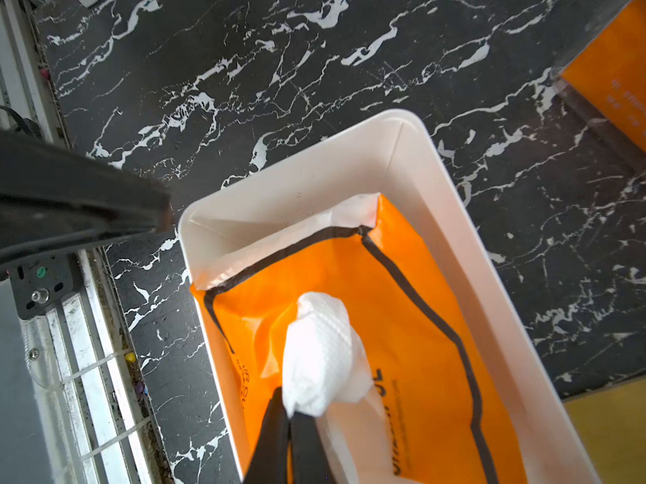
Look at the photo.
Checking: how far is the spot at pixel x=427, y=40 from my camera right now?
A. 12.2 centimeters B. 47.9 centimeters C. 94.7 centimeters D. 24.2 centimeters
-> D. 24.2 centimeters
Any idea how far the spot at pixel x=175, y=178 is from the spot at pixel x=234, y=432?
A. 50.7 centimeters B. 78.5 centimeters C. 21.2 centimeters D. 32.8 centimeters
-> C. 21.2 centimeters
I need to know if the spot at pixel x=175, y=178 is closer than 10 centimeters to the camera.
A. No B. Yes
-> A. No
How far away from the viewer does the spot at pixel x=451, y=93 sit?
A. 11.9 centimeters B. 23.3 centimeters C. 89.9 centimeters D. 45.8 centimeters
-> B. 23.3 centimeters
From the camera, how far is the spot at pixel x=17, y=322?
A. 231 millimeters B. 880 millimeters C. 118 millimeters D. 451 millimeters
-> A. 231 millimeters
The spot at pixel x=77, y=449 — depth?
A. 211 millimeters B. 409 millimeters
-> A. 211 millimeters
